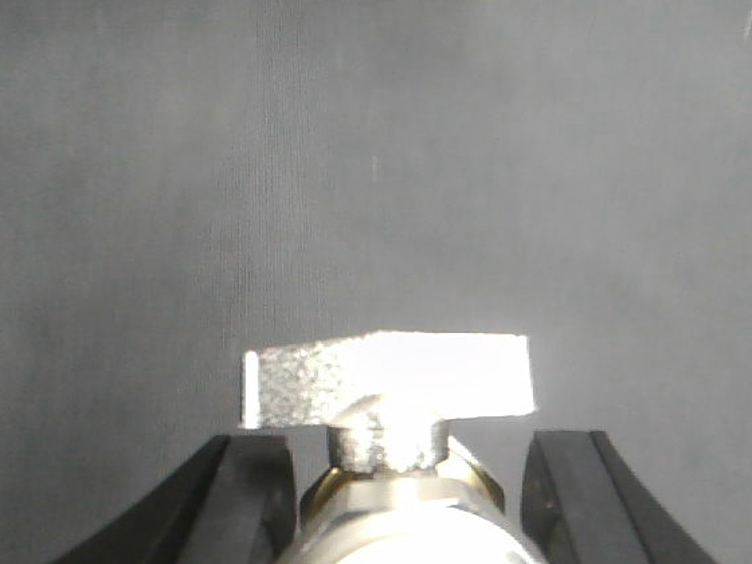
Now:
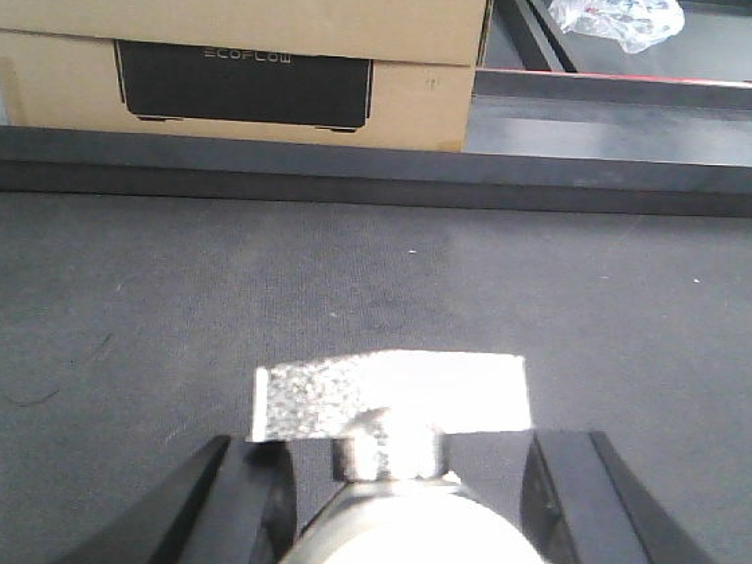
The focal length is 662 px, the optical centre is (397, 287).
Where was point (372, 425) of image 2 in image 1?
moved
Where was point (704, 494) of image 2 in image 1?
[729, 259]
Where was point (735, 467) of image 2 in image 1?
out of view
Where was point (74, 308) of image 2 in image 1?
[52, 58]
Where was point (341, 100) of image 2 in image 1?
out of view
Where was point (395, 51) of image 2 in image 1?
out of view
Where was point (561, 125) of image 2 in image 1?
out of view
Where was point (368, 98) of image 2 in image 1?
out of view
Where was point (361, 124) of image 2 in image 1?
out of view
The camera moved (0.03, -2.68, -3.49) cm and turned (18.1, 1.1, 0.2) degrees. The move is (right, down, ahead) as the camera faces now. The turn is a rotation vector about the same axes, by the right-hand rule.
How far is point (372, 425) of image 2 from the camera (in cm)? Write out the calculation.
In image 1: it moved, so can't triangulate
Estimated depth ~ 9.9 cm
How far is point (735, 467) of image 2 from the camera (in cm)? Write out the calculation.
In image 1: out of view, so can't triangulate
Estimated depth ~ 56.2 cm
